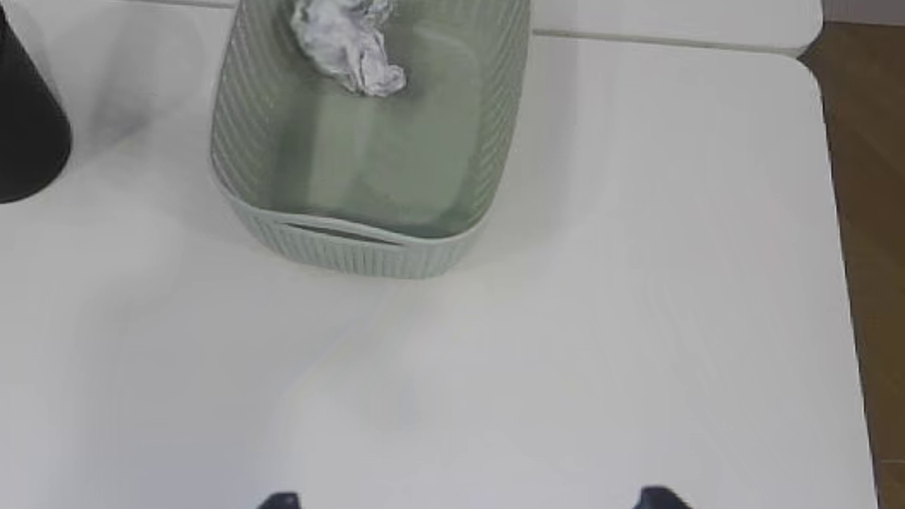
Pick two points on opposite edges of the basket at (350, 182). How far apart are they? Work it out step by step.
Actual span ~ 15.8 cm
Edges: (219, 88), (515, 125)
Span in pixels = sqrt((515 - 219)**2 + (125 - 88)**2) = 298 px
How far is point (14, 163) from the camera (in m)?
0.467
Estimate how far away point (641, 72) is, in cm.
56.7
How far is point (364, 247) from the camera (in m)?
0.440
